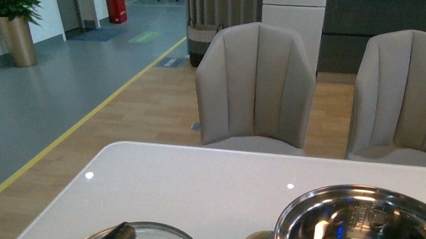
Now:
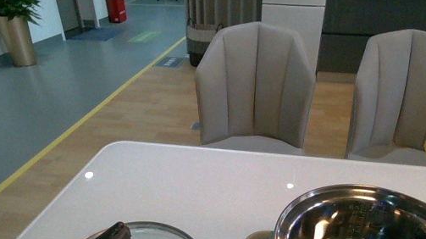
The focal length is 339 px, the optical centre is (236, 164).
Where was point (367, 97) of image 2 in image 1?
[367, 98]
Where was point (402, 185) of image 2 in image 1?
[402, 185]
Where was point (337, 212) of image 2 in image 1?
[337, 212]
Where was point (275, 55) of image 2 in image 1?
[275, 56]
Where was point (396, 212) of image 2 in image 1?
[396, 212]
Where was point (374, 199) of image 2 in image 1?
[374, 200]
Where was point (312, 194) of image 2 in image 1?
[312, 194]
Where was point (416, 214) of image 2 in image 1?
[415, 215]
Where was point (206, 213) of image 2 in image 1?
[206, 214]
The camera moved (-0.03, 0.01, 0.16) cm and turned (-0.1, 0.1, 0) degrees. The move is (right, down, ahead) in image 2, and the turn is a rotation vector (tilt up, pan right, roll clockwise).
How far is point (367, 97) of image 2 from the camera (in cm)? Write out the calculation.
Match in image 1: (367, 98)
Lens distortion: small
Without the rotation = (367, 98) rotated by (0.1, -0.1, 0) degrees = (366, 97)
Shift in x = 366 - 367 = -1 px, too small to triangulate
Depth by eye ≈ 132.2 cm
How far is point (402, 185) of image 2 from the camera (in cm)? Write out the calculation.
Match in image 1: (402, 185)
Lens distortion: small
Without the rotation = (402, 185) rotated by (0.1, -0.1, 0) degrees = (401, 184)
Shift in x = 401 - 402 = -1 px, too small to triangulate
Depth by eye ≈ 73.1 cm
